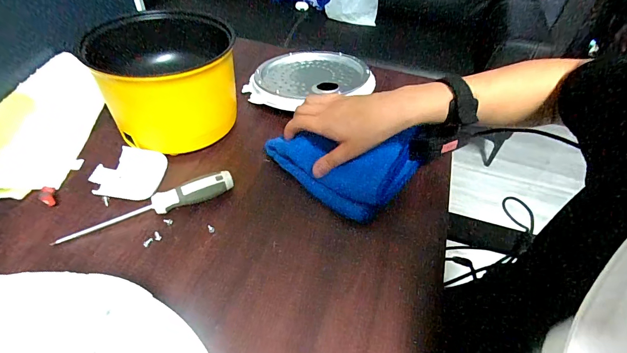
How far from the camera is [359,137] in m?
0.39

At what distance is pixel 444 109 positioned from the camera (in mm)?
377

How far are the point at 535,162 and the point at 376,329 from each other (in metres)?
0.40

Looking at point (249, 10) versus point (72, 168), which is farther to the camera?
point (249, 10)

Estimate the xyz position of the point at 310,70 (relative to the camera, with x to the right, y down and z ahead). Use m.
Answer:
(-0.006, -0.184, 0.587)

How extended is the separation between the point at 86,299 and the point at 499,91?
17.76 inches

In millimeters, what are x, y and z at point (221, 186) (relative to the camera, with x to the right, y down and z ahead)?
(-106, 12, 391)

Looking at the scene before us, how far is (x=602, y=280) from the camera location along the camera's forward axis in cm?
15.7

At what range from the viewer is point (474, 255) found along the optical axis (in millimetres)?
511

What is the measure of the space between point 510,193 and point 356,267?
386 millimetres

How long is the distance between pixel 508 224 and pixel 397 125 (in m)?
0.39

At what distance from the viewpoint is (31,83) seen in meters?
0.49

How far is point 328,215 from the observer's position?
39.5cm

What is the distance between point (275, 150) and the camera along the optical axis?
44.1cm

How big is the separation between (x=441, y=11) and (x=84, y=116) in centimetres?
86.0

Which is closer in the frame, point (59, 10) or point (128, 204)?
point (128, 204)

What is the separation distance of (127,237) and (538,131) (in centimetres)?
50.9

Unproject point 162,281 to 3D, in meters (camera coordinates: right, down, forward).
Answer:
(-0.146, 0.101, 0.327)

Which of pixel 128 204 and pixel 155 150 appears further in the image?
pixel 155 150

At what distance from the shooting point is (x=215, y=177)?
38.9 centimetres

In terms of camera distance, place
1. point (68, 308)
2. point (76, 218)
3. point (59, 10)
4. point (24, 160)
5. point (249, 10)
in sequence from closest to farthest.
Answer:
point (68, 308) < point (76, 218) < point (24, 160) < point (59, 10) < point (249, 10)

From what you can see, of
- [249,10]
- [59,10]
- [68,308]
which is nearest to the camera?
[68,308]

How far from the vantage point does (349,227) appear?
0.39m
